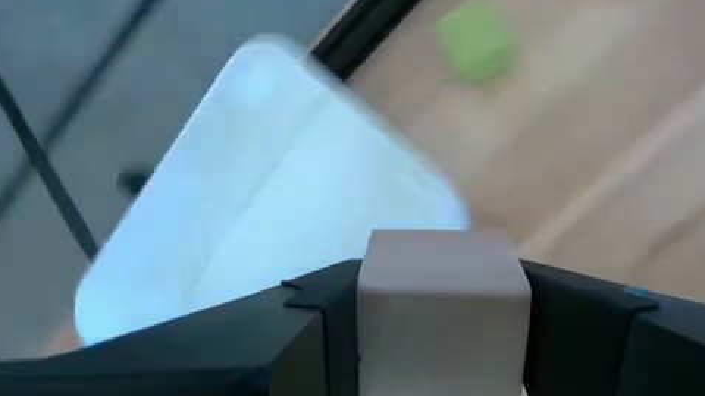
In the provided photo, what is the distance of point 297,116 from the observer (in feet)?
0.971

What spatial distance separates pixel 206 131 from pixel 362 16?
11.3 centimetres

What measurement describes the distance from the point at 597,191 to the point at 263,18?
130.3cm

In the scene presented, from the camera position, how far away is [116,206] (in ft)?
5.156

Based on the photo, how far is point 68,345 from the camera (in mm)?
378

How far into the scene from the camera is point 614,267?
0.226 m

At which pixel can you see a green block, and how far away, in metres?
(475, 40), 0.240 metres

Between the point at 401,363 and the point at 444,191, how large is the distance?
0.179 meters

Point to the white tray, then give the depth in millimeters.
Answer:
(272, 189), 320 millimeters

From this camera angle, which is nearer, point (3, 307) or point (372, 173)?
point (372, 173)

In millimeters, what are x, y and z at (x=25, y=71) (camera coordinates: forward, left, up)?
(1838, 1189, 463)

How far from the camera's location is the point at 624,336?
0.063 meters

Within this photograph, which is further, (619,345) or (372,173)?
(372,173)

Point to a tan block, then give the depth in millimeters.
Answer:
[442, 323], 91 millimeters

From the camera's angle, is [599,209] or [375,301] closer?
[375,301]

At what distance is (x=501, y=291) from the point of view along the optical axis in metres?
0.088

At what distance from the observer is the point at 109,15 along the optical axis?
166.2cm

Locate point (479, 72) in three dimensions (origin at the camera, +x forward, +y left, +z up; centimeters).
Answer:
(25.4, -6.9, 6.8)

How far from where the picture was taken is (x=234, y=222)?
326 millimetres

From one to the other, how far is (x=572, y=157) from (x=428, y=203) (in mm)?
81
